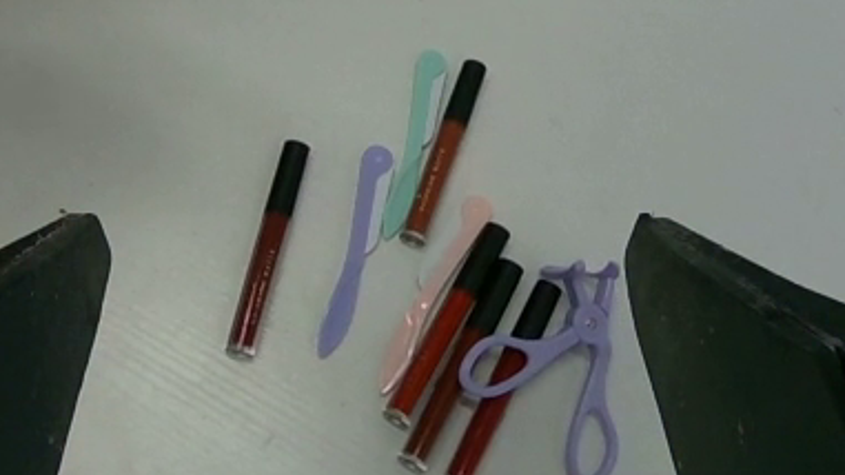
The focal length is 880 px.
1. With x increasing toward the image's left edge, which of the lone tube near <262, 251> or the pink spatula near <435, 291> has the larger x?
the lone tube
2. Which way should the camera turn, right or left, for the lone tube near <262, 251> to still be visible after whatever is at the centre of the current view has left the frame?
left
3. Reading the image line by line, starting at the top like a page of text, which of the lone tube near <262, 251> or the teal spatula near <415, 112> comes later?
the lone tube
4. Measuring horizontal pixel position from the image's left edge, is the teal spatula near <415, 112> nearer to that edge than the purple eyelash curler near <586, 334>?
yes
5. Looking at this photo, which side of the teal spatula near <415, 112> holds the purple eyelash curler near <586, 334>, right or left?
right
